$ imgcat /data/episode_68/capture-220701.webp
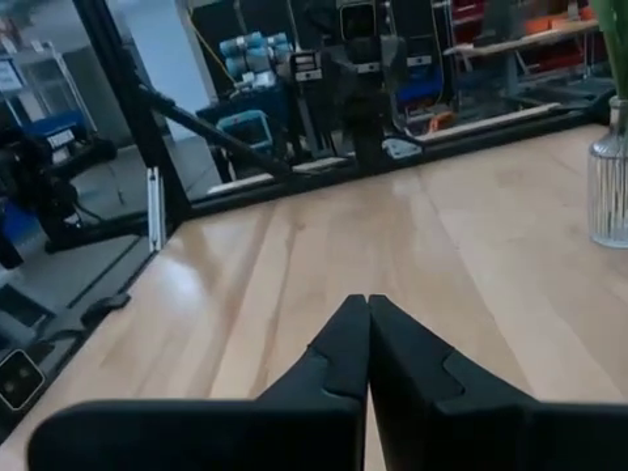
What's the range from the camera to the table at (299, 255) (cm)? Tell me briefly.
52.8 cm from the camera.
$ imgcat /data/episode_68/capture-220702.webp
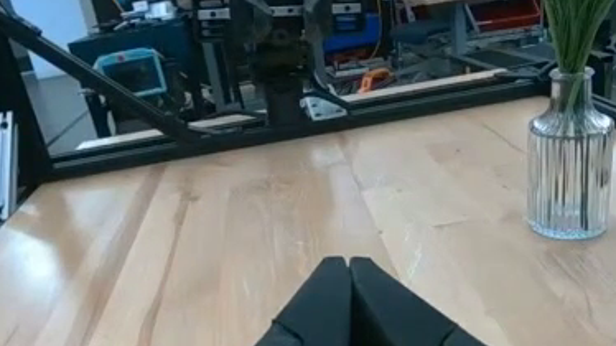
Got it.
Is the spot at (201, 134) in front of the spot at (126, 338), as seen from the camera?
No.
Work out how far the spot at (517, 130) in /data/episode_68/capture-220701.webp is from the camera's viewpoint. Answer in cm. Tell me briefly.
I'd say 69.1 cm.
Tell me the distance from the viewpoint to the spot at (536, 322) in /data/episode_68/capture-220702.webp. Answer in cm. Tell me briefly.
Maybe 33.8 cm.
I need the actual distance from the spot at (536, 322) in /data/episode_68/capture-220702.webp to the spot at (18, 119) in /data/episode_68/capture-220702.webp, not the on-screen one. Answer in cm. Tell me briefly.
That's roughly 67.0 cm.
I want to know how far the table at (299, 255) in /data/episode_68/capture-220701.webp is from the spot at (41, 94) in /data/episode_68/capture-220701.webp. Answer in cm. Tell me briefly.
Close to 454.5 cm.
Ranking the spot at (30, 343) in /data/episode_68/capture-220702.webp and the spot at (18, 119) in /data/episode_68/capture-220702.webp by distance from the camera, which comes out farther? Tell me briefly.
The spot at (18, 119) in /data/episode_68/capture-220702.webp is further away.
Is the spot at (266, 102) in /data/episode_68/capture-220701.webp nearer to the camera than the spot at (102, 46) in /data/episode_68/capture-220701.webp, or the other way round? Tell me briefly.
The spot at (102, 46) in /data/episode_68/capture-220701.webp sits closer.
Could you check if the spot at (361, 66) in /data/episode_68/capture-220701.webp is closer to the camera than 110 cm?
Yes.
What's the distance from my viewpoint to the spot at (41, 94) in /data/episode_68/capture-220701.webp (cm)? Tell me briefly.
Close to 404.3 cm.
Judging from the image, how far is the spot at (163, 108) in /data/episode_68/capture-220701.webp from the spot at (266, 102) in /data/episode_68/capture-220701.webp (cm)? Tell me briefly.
About 209.3 cm apart.
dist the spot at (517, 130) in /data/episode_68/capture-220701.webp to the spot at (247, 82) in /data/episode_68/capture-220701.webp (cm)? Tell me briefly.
Just about 233.1 cm.
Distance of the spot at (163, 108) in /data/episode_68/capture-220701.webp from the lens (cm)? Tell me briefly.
Close to 69.8 cm.
